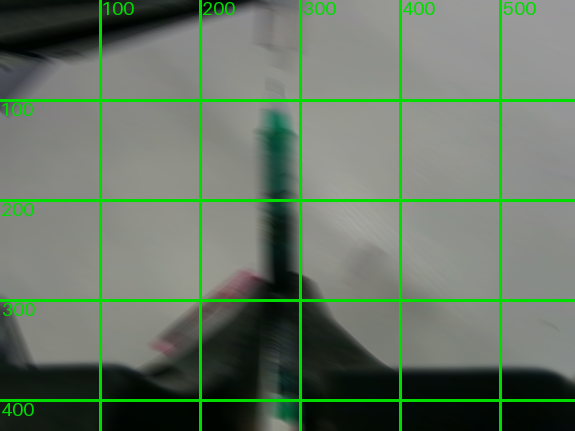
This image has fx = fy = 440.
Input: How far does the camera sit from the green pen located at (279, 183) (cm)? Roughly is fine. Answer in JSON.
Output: {"result_cm": 13}
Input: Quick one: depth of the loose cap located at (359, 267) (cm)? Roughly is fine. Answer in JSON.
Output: {"result_cm": 36}
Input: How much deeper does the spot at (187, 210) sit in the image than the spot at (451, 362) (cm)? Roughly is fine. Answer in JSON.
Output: {"result_cm": 14}
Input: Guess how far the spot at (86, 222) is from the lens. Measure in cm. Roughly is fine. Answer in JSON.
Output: {"result_cm": 49}
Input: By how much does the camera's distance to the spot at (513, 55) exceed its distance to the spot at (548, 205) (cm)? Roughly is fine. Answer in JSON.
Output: {"result_cm": 5}
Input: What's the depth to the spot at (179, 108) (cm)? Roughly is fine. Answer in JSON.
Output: {"result_cm": 50}
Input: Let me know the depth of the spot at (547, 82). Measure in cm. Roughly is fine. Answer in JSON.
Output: {"result_cm": 35}
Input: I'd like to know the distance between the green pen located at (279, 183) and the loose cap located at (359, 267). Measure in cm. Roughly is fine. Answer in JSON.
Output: {"result_cm": 25}
